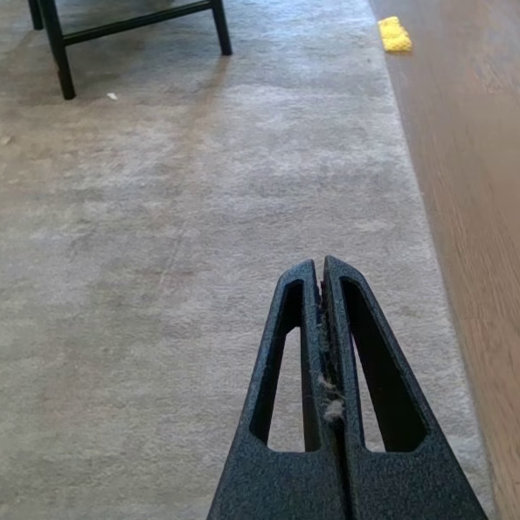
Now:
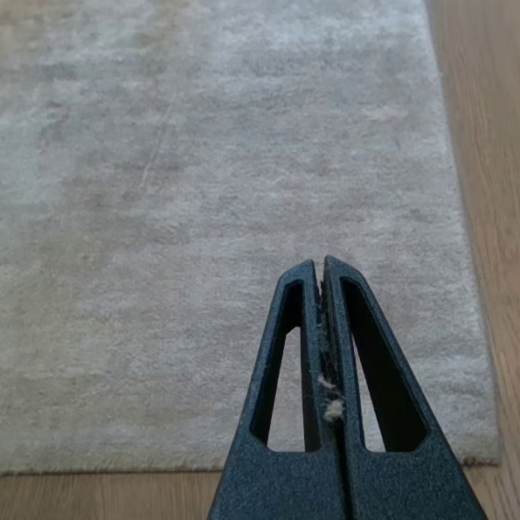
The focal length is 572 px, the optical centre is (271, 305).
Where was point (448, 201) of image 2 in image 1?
[435, 298]
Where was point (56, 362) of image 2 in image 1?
[74, 445]
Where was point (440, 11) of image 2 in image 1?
[419, 144]
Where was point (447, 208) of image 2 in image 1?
[433, 304]
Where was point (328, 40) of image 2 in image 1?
[323, 167]
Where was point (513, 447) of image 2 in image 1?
out of view
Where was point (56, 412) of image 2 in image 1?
[72, 492]
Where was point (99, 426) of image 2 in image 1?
[112, 505]
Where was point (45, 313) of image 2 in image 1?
[67, 400]
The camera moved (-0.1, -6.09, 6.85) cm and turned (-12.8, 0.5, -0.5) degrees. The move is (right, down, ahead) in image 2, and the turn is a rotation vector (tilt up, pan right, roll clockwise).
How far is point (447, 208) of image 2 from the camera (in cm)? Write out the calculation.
In image 1: (433, 304)
Lens distortion: small
Without the rotation = (433, 304) rotated by (12.8, -0.5, 0.5) degrees = (432, 176)
Shift in y = 176 - 208 = -32 px
Pixels from centre = 176 - 305 = -129 px
Depth = (focal length * move down - pixels from centre * move ahead) / shift = (572 * (-6.09) - (-129) * 6.85) / (-32) = (-3483.48 - (-883.65)) / (-32) = -2599.83 / (-32) = 81.2 cm
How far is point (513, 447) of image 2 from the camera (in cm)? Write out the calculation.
In image 1: out of view, so can't triangulate
Estimated depth ≈ 68.6 cm
